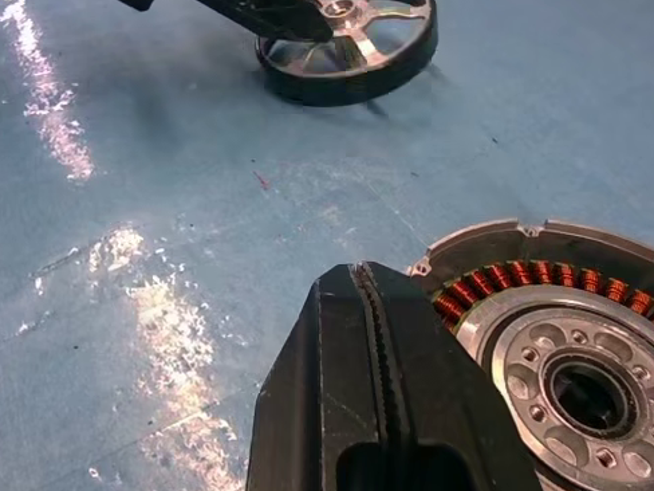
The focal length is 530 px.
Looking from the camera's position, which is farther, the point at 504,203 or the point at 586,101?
the point at 586,101

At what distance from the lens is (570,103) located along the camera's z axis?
0.251 meters

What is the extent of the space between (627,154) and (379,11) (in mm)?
128

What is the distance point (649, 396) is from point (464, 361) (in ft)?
0.248

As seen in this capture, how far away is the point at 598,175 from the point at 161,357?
181 millimetres

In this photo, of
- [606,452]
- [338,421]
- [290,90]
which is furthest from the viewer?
[290,90]

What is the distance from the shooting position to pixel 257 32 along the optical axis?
22.1 cm

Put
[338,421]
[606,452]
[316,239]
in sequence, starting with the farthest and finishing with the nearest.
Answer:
[316,239] > [606,452] > [338,421]

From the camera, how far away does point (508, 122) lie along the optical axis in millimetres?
238

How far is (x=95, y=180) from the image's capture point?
0.196 metres

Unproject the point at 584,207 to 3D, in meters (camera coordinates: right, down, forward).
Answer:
(0.097, -0.015, 0.204)

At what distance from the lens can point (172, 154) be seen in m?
0.209

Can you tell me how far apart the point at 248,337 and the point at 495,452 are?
103 mm

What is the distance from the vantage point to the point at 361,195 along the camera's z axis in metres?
0.201

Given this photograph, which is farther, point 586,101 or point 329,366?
point 586,101

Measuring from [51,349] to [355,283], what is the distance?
10.6 centimetres

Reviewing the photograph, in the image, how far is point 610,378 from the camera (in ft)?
0.409

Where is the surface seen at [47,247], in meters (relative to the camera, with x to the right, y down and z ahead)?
(-0.094, 0.001, 0.173)

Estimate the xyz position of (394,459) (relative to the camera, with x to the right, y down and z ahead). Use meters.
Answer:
(0.008, 0.025, 0.064)

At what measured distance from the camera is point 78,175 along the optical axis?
0.197 meters

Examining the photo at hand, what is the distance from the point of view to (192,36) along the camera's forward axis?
0.900ft

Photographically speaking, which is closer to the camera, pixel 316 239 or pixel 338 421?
pixel 338 421

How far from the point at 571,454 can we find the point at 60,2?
1.094 ft
